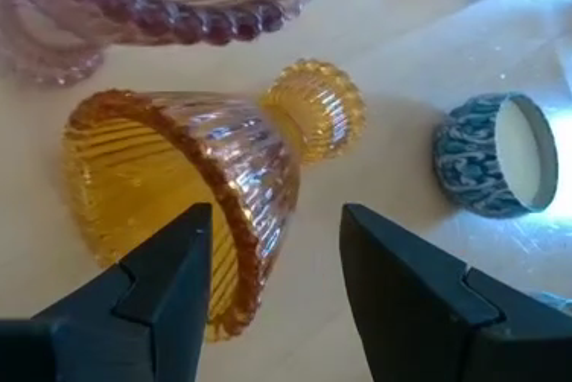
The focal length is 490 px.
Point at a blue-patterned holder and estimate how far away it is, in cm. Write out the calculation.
Location: (466, 157)
Edge pixels: (495, 95), (495, 216)
Size in the image = 216 - 95 = 121 px
Actual size ~ 5.8 cm
Depth = focal length * actual size / size in the image = 490 * 5.8 / 121 = 23.5 cm
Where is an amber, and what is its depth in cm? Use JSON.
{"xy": [206, 154], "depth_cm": 10.5}
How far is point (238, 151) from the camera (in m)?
0.113
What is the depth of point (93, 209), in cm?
14.4
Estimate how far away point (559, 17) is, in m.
0.365
